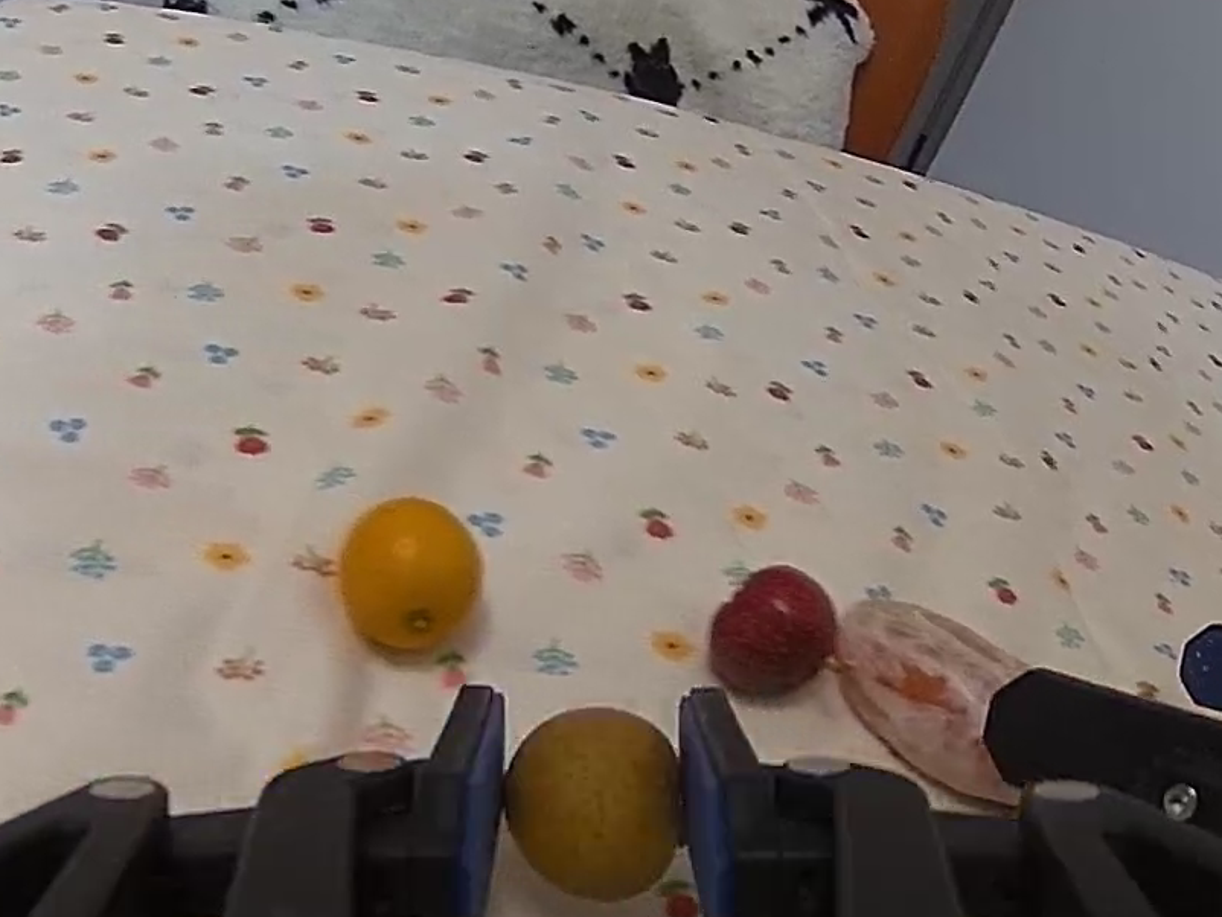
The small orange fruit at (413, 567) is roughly 2.4 cm across.
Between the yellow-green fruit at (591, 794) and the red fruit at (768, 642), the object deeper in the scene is the red fruit.
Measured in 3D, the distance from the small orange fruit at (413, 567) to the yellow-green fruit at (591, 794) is 6.5 cm.
